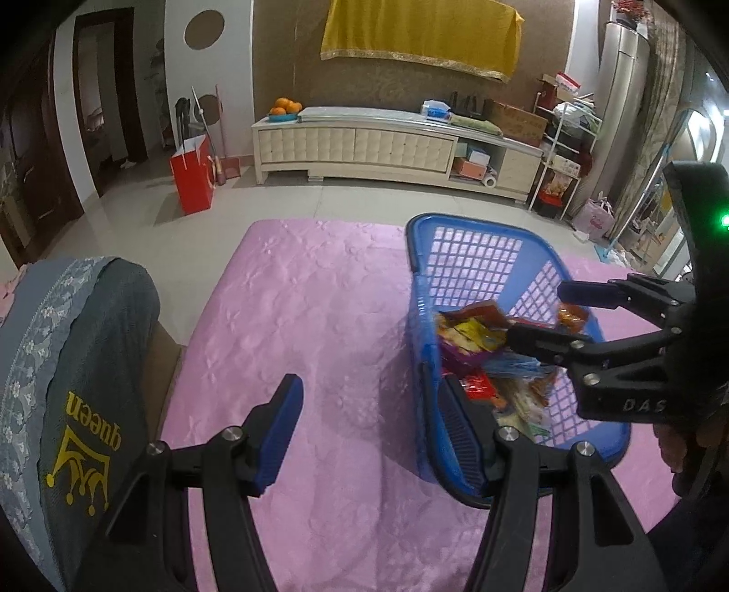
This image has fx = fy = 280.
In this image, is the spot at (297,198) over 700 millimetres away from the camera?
Yes
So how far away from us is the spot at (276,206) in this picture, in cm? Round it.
129 centimetres
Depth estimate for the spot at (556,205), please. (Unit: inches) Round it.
57 inches
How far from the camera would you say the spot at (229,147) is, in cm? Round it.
153 centimetres
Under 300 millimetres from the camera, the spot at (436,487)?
Yes
